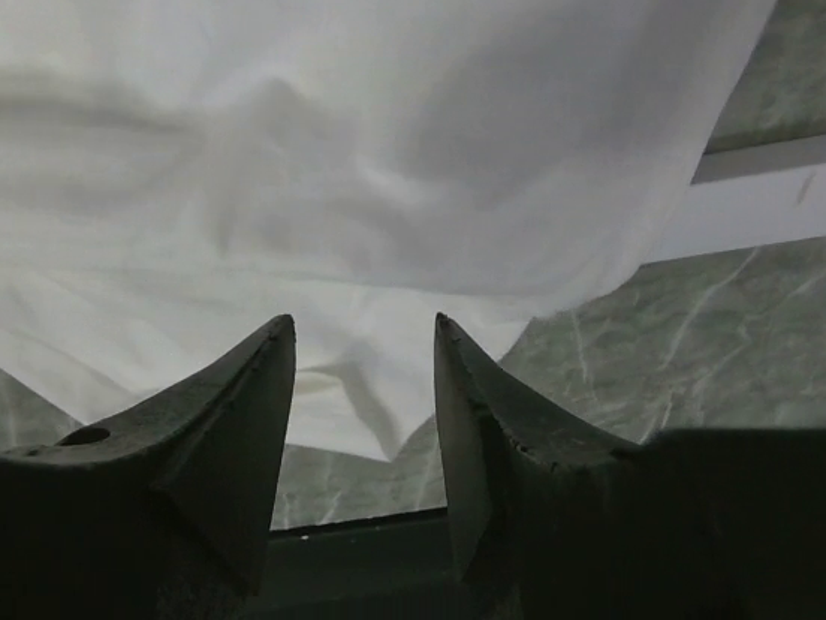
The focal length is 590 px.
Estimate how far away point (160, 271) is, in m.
0.236
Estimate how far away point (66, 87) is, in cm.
19.6
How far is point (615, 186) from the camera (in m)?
0.199
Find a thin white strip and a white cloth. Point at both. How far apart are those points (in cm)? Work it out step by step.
Thin white strip: at (781, 192), depth ≈ 19.2 cm
White cloth: at (186, 122), depth ≈ 20.2 cm
Offset in the image plane ≈ 20.0 cm
Depth offset = 20.2 − 19.2 = 1.0 cm
Straight-line distance = √(offset in the image plane² + depth offset²) = √(20.0² + 1.0²) = 20.0 cm
